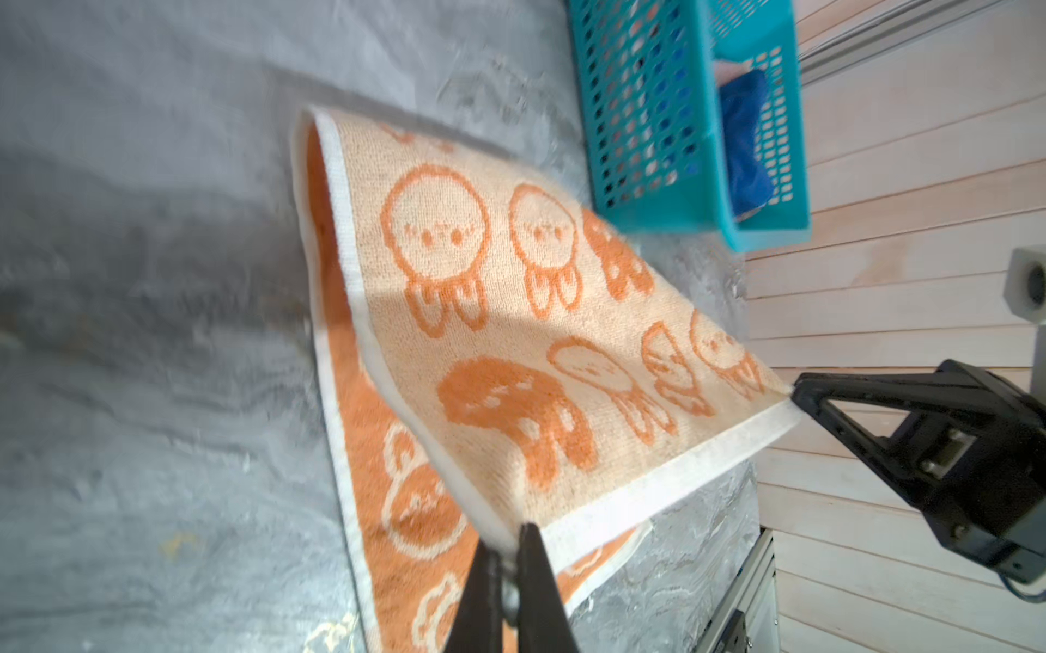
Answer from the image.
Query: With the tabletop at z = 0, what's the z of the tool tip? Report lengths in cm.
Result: 10.1 cm
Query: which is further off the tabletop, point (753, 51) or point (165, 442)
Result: point (753, 51)
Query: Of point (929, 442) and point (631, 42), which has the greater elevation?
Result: point (929, 442)
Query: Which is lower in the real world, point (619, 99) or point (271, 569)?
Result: point (271, 569)
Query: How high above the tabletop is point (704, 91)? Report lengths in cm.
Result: 10.4 cm
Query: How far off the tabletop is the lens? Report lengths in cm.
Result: 17.1 cm
